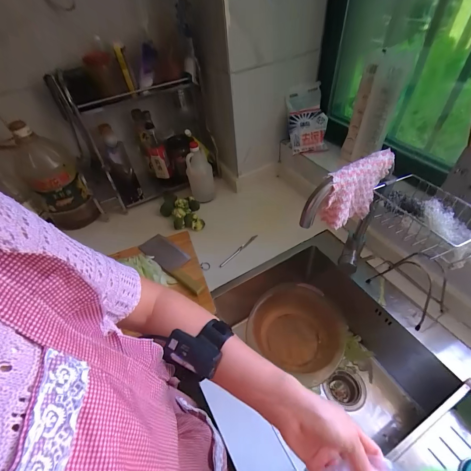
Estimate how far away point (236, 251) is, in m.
0.789
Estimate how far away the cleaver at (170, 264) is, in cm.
76.3
